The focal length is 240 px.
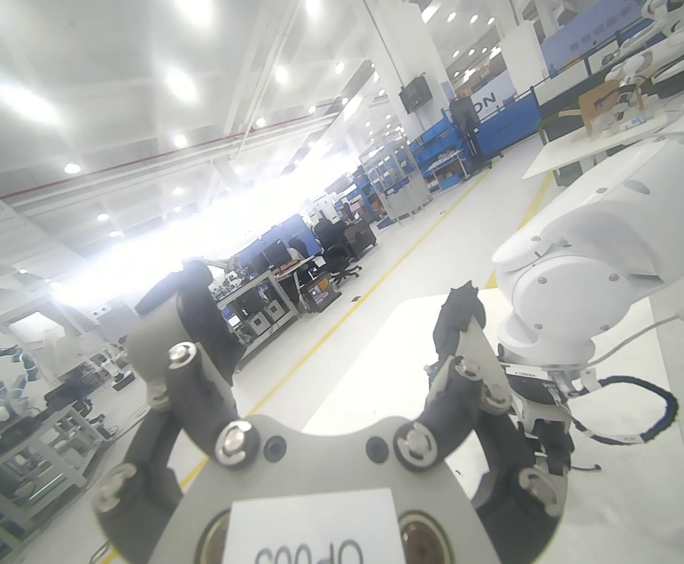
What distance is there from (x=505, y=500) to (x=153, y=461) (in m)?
0.10

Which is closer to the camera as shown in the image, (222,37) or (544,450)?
(544,450)

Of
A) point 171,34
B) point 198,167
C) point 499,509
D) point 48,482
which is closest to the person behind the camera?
point 499,509

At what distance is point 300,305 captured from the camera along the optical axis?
12.451ft

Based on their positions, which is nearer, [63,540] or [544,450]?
[544,450]

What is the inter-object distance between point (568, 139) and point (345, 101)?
246.50 inches

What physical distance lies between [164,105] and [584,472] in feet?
21.97

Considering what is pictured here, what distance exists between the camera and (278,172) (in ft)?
22.72

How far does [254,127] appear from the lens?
6.20 m

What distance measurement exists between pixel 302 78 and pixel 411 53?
7.821ft

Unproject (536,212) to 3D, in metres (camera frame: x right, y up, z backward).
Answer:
(2.118, 0.695, -2.439)

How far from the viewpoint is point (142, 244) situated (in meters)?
6.33

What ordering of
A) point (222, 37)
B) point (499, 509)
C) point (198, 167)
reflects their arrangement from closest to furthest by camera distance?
point (499, 509)
point (222, 37)
point (198, 167)

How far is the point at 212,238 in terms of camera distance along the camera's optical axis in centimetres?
642.0

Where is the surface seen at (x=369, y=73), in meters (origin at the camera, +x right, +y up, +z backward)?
(1.051, 5.366, -6.190)

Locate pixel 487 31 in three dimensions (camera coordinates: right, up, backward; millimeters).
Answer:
(3305, 5180, -4971)

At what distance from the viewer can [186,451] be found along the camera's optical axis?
2.26 m

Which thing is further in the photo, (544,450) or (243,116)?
(243,116)

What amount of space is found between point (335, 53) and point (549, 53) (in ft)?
13.44

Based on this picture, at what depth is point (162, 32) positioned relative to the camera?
3636mm

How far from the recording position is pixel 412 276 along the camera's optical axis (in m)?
2.77

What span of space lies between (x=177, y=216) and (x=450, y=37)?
7.89 metres

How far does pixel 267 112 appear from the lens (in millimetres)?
5883
